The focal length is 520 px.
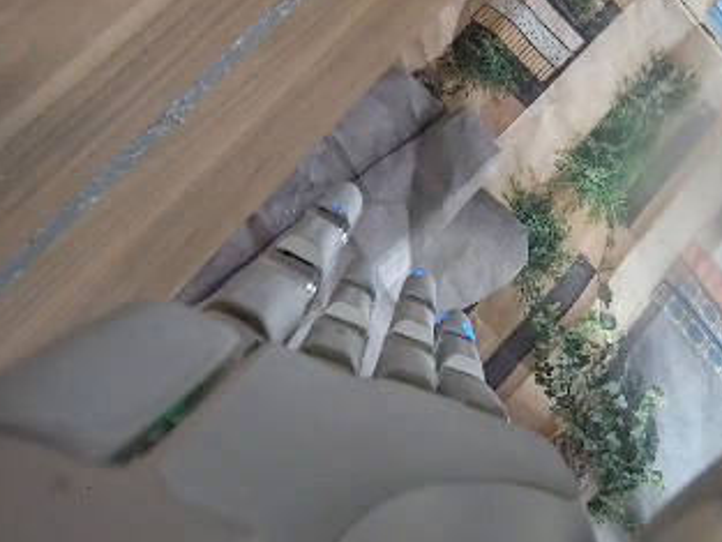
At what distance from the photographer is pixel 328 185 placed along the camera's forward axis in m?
0.582

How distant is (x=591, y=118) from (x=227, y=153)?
0.429 metres

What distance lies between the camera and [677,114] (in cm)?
59.8

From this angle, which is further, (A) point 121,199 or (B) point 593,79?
(B) point 593,79

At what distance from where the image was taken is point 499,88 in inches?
22.97

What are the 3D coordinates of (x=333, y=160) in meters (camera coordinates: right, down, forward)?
(-0.026, -0.114, 0.581)

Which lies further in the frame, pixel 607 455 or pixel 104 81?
pixel 607 455

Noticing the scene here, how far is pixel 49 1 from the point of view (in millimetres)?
203

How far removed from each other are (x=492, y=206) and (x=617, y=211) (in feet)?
0.519

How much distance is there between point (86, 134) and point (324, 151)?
329 millimetres

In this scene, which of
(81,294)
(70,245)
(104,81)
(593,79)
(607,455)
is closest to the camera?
(104,81)

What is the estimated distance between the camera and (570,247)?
558 mm

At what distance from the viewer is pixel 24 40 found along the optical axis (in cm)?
20.7

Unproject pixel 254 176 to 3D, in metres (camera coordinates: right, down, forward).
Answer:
(-0.091, -0.079, 0.488)

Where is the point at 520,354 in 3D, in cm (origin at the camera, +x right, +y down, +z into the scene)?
(18.0, 8.6, 55.8)

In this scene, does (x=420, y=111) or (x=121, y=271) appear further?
(x=420, y=111)

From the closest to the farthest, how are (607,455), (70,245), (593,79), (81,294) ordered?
1. (70,245)
2. (81,294)
3. (607,455)
4. (593,79)

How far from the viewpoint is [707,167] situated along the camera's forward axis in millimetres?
588

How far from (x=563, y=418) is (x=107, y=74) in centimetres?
50.6

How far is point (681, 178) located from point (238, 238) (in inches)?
20.81

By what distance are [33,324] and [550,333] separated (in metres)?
0.451

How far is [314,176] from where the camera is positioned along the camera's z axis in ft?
1.891

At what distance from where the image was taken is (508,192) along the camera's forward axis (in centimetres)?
56.4
